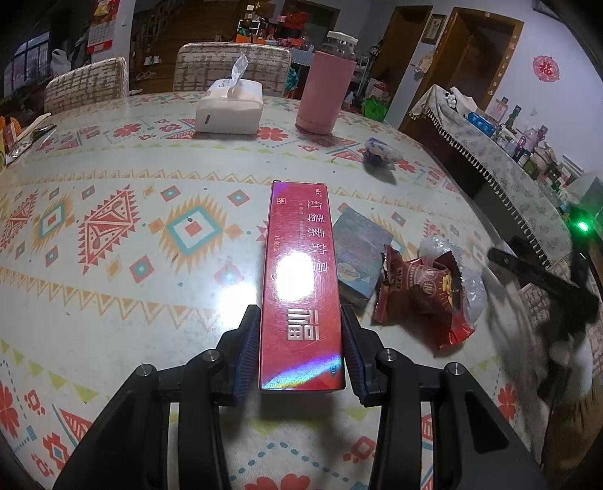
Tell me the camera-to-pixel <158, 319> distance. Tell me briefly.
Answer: It's 13.1 cm away.
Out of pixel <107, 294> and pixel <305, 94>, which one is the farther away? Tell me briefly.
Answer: Probably pixel <305, 94>.
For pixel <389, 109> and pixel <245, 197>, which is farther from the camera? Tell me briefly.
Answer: Farther: pixel <389, 109>
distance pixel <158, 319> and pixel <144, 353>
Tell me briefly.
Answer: The distance is about 2.7 cm.
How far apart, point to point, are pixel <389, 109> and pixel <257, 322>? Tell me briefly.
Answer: Somewhere around 328.6 cm.
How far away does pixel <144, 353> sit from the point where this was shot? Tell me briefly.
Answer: I'd say 11.4 cm.
